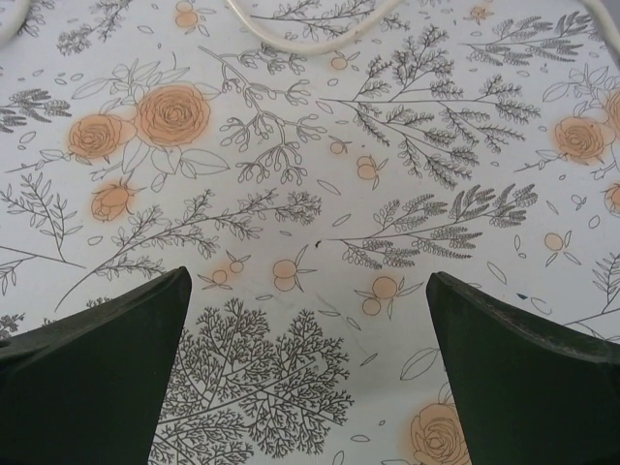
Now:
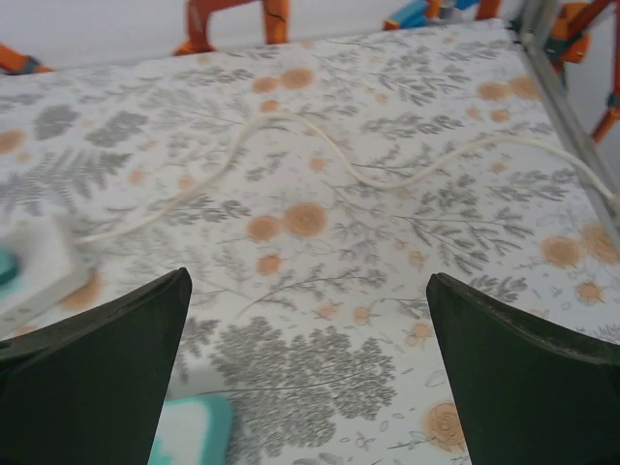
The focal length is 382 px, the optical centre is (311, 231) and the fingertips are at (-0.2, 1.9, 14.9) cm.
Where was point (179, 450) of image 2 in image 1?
out of view
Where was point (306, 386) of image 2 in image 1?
[198, 412]
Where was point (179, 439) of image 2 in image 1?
out of view
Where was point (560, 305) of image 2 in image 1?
[587, 222]
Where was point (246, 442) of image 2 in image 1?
out of view
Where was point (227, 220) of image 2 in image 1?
[26, 127]
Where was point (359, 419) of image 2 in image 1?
[297, 456]
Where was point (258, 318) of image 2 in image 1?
[99, 300]
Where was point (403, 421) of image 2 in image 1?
[369, 447]
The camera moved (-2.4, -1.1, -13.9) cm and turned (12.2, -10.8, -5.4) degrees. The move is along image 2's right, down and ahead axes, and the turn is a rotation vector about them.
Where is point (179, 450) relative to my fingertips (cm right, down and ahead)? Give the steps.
In image 1: out of view, so can't triangulate
Depth ≈ 23.2 cm
Right of the camera ≈ -8.1 cm
Down from the camera ≈ 13.5 cm
From the fingertips = (right, down, depth) - fingertips = (-8.1, 13.5, 23.2) - (-0.2, 1.9, 14.9) = (-7.9, 11.6, 8.3) cm
Between the fingers? no
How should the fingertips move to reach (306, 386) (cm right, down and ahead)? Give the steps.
In image 1: (198, 412)
Lens distortion: small
Corrected for the turn = (198, 412) rotated by (-12.2, 10.8, 5.4) degrees = (242, 503)
Shift in y = 503 - 386 = 117 px
Pixels from centre = 503 - 231 = 272 px
Depth = (focal length × move down - pixels from centre × move ahead) / shift = (382 × (-1.1) - 272 × (-13.9)) / 117 = (-420.2 - (-3780.8)) / 117 = 3360.6 / 117 = 28.7 cm
Right of the camera = (x - centre x) × depth / focal length = (306 - 311) × 28.7 / 382 = -0.4 cm
Down from the camera = (y - centre y) × depth / focal length = (386 - 231) × 28.7 / 382 = 11.6 cm
From the fingertips = (right, down, depth) - fingertips = (-0.4, 11.6, 28.7) - (-0.2, 1.9, 14.9) = (-0.2, 9.7, 13.8) cm
Between the fingers? no
